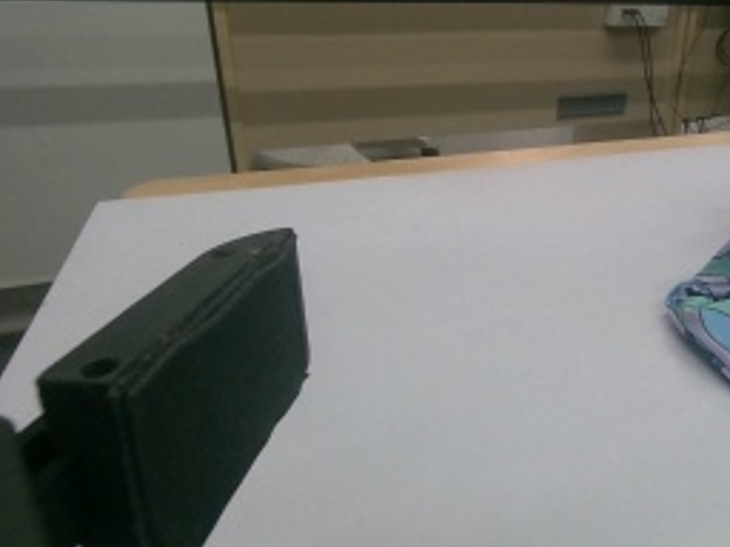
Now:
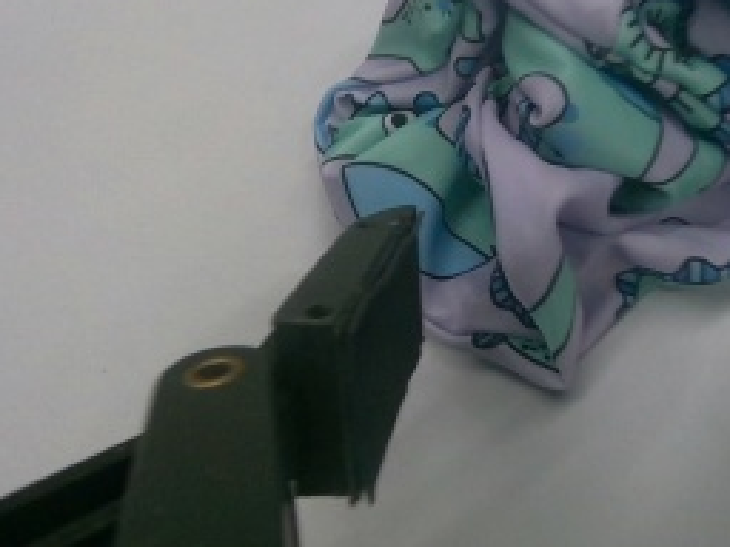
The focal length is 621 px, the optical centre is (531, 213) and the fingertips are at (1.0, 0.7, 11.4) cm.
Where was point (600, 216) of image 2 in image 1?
out of view
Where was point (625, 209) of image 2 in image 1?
out of view
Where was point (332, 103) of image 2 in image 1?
[678, 290]
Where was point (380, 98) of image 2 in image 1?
[707, 290]
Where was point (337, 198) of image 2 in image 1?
[693, 321]
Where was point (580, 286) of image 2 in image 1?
out of view
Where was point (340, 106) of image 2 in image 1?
[683, 292]
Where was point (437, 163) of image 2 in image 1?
out of view
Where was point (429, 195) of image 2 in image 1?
out of view
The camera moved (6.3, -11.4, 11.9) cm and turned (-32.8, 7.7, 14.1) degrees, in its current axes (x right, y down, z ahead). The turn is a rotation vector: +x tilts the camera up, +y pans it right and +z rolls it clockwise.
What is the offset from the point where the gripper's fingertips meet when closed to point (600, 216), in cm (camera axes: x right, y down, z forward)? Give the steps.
Same point in image 1: out of view, so can't triangulate
Depth by eye ≈ 11.5 cm
Right of the camera = (x - centre x) × depth / focal length = (600 - 531) × 11.5 / 621 = 1.3 cm
Down from the camera = (y - centre y) × depth / focal length = (216 - 213) × 11.5 / 621 = 0.1 cm
Offset = (right, down, depth) - fingertips = (1.3, 0.1, 11.5) - (1.0, 0.7, 11.4) = (0.3, -0.6, 0.1) cm
Between the fingers? yes
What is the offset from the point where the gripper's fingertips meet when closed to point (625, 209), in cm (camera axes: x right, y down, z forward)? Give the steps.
Same point in image 1: out of view, so can't triangulate
Depth by eye ≈ 11.9 cm
Right of the camera = (x - centre x) × depth / focal length = (625 - 531) × 11.9 / 621 = 1.8 cm
Down from the camera = (y - centre y) × depth / focal length = (209 - 213) × 11.9 / 621 = -0.1 cm
Offset = (right, down, depth) - fingertips = (1.8, -0.1, 11.9) - (1.0, 0.7, 11.4) = (0.8, -0.8, 0.5) cm
Between the fingers? maybe
